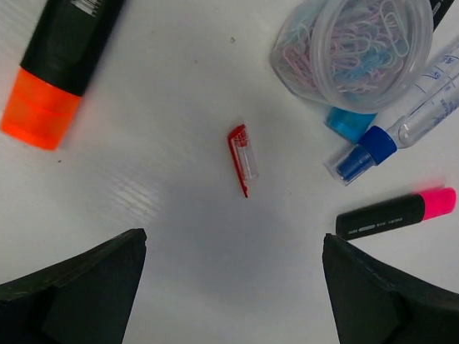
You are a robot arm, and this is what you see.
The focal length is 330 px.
Can you estimate how wide the pink-black highlighter actually is? Answer: Approx. 2.6 cm
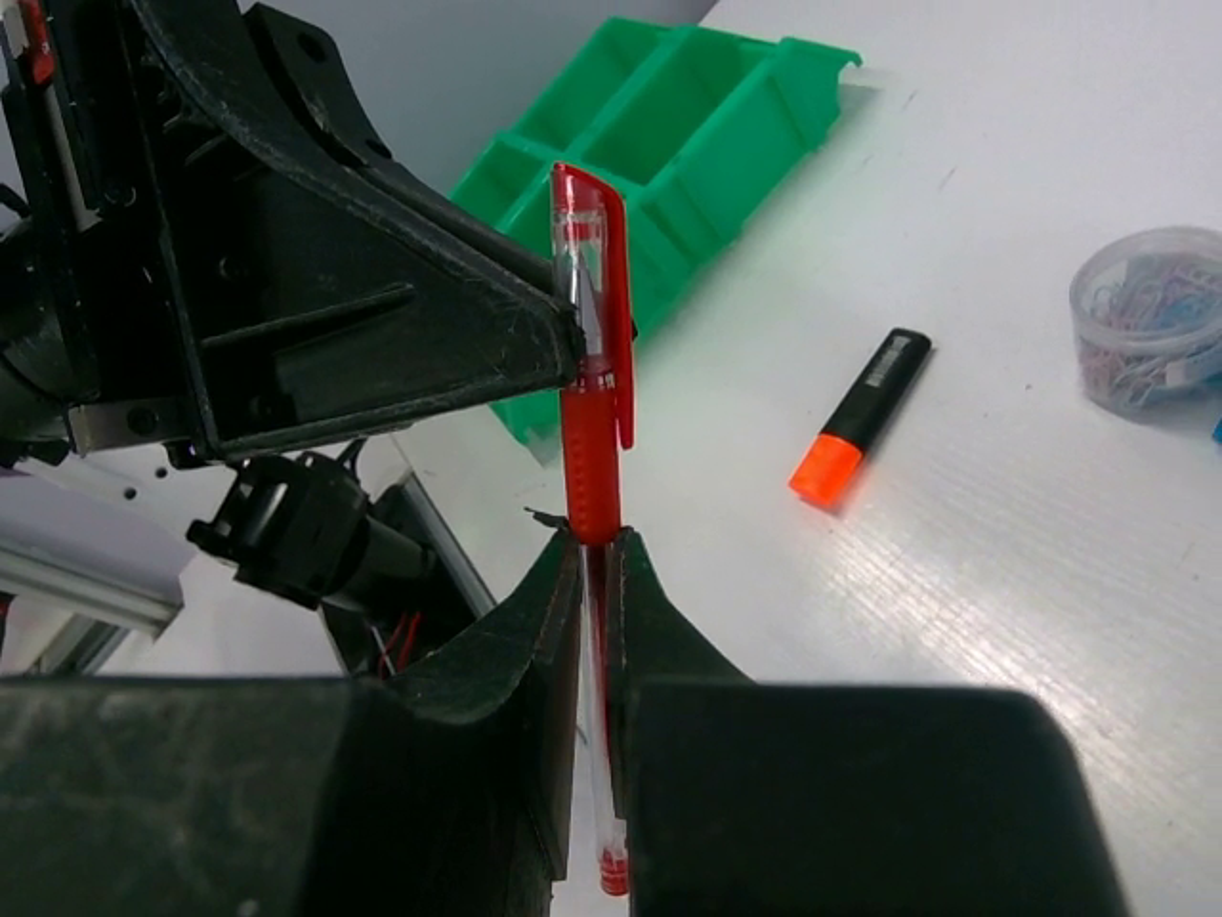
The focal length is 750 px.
Can you estimate how wide the orange-black highlighter actually is? Answer: Approx. 2.5 cm
